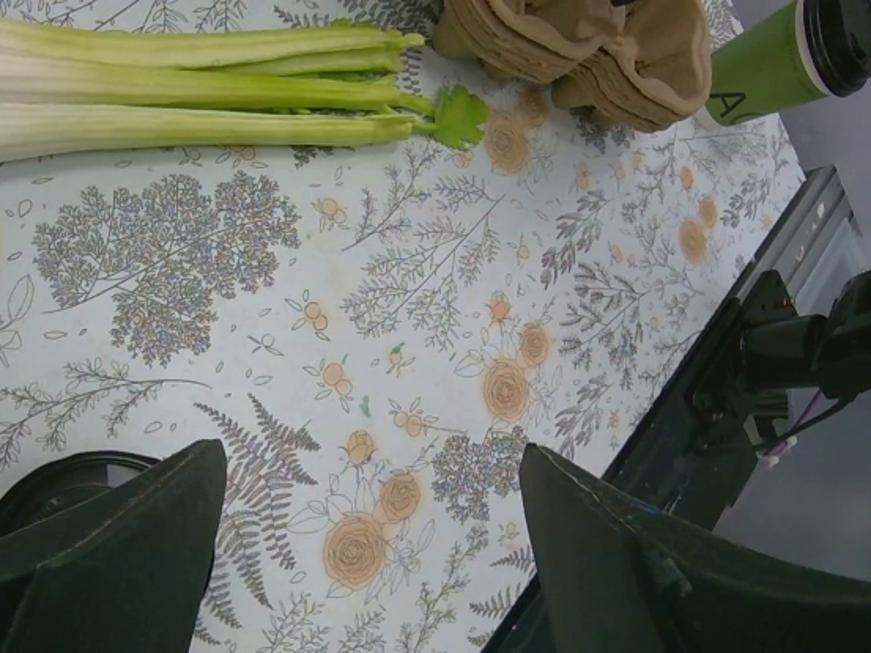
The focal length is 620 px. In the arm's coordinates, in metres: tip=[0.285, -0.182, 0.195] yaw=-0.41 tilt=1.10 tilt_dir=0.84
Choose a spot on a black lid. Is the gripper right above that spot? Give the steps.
Black lid: at (63, 483)
Spot straight below the gripper: (182, 459)
Error right in the picture: about -0.052 m
Error up in the picture: about -0.012 m
Picture right, in the arm's axes = (cos(yaw), sin(yaw)) = (cos(-0.41), sin(-0.41)) = (0.917, -0.399)
Picture up, in the arm's axes = (-sin(yaw), cos(yaw)) = (0.399, 0.917)
Move = error right * picture right + error up * picture up = -0.052 * (0.917, -0.399) + (-0.012) * (0.399, 0.917) = (-0.052, 0.010) m
Goal = tip + move = (0.285, -0.182) + (-0.052, 0.010) = (0.233, -0.172) m
Length of the move = sqrt((-0.052)^2 + 0.010^2) = 0.053 m
Lined up (within 0.02 m)? 0.053 >= 0.02, so no
